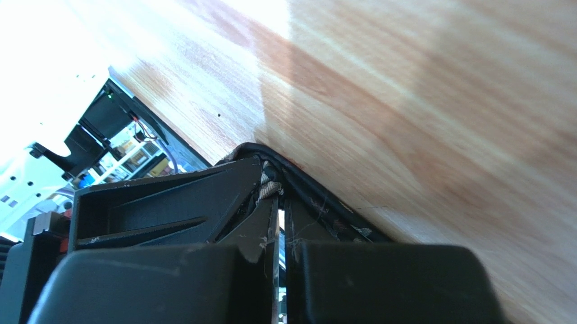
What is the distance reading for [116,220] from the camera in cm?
13.0

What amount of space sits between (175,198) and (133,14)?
8.9 cm

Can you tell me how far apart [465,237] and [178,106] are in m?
0.21

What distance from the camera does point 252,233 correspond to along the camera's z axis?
88mm

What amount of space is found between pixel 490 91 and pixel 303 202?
0.09m

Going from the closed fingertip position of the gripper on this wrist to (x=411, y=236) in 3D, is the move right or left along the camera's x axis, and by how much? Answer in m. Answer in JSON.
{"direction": "right", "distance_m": 0.043}

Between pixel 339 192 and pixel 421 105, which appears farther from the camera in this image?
pixel 339 192

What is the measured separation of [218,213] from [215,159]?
174mm

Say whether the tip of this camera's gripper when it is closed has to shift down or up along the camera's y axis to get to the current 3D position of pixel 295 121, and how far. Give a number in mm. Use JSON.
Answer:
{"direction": "up", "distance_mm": 30}

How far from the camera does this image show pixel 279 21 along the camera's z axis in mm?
64

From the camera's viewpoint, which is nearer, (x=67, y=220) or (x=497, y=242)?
(x=497, y=242)

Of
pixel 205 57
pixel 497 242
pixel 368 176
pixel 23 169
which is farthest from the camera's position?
pixel 23 169

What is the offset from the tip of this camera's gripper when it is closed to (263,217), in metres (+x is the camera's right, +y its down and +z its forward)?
(-0.007, 0.003, -0.047)

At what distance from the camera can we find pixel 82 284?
0.104 ft

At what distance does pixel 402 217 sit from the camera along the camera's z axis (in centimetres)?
9.1

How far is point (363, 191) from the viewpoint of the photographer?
9.8cm

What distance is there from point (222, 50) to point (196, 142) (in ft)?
0.71

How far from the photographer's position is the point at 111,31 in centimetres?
20.0

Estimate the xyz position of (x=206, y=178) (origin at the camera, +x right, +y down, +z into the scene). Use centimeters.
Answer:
(-3.7, 0.8, 13.7)

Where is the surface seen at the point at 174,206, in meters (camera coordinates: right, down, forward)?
(-0.050, 0.021, 0.130)

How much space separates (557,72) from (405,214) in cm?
6.0

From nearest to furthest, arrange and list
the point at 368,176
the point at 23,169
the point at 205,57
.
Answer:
1. the point at 368,176
2. the point at 205,57
3. the point at 23,169

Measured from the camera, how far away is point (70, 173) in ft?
1.35

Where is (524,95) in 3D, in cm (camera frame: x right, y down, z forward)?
(3.2, -0.9, 3.9)

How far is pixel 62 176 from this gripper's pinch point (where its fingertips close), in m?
0.41

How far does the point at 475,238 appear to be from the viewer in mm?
71
